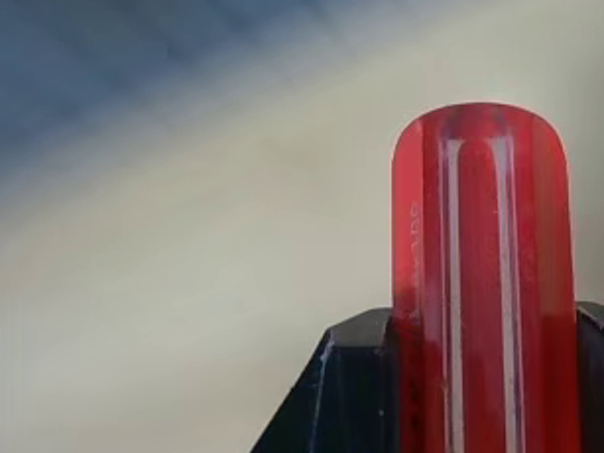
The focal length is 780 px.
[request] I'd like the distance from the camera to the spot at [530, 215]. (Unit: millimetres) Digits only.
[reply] 94
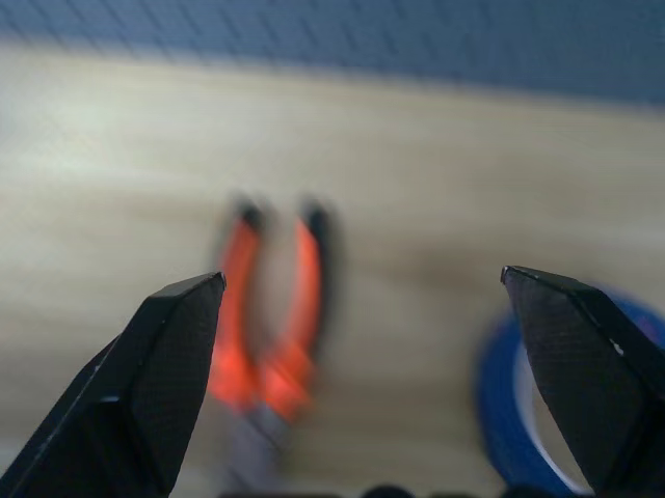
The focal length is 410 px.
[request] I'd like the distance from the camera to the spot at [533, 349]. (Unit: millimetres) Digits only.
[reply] 91
